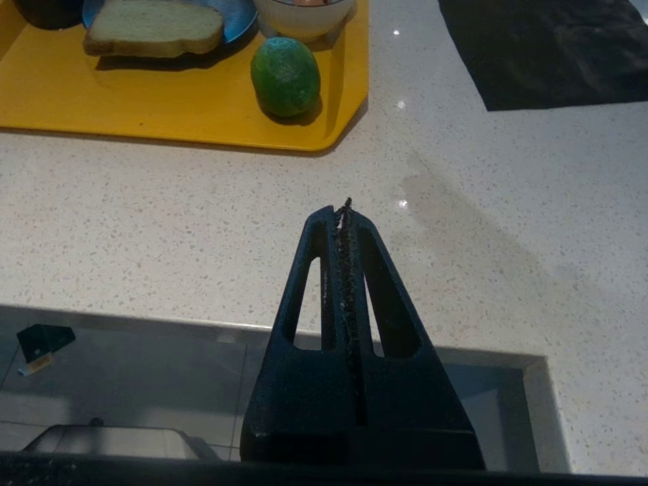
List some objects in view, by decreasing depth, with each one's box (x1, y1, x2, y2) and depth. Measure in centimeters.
1. bread slice: [83, 0, 223, 58]; 43.9 cm
2. green lime: [251, 37, 320, 117]; 37.1 cm

